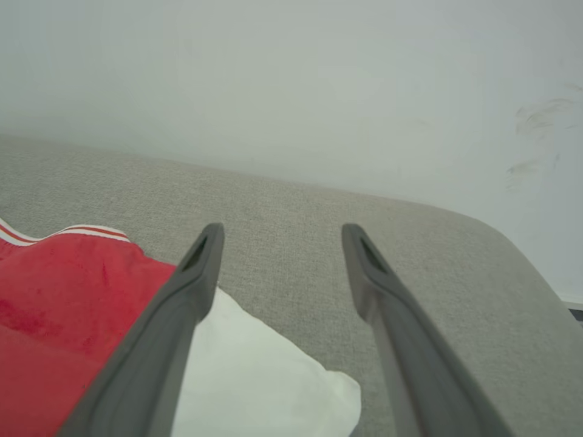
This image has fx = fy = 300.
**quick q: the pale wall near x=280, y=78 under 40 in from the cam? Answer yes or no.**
yes

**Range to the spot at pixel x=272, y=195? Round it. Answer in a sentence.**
Measured from the camera, the spot at pixel x=272, y=195 is 14 in away.

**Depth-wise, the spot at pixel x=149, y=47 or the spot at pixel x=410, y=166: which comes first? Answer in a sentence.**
Of the spot at pixel x=149, y=47 and the spot at pixel x=410, y=166, nearest the camera position is the spot at pixel x=149, y=47.

